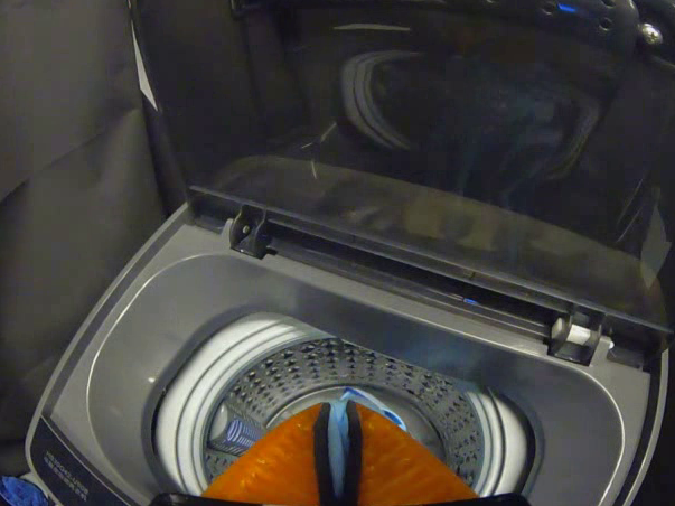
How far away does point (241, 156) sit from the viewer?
225 millimetres

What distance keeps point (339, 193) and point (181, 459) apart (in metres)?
0.257

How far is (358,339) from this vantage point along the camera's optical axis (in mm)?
274

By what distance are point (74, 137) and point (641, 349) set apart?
74.4cm

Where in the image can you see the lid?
(472, 105)

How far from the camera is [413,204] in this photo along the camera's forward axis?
199 millimetres

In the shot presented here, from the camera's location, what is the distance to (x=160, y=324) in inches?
10.05

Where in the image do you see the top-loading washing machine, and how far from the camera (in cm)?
(349, 340), 28.2 cm

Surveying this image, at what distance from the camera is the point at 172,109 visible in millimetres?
211

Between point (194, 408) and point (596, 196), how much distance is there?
1.031 ft

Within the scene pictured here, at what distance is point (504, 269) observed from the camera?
203mm

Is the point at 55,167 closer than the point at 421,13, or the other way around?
the point at 421,13

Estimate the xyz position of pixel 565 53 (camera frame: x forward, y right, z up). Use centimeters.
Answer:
(9.5, 8.2, 8.5)

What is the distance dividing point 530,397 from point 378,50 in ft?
0.871

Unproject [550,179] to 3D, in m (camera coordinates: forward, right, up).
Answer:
(0.147, 0.098, 0.040)

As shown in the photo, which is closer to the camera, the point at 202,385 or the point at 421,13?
the point at 421,13

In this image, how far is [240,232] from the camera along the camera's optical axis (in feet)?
0.908

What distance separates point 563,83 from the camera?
0.107m

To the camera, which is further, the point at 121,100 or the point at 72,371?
the point at 121,100
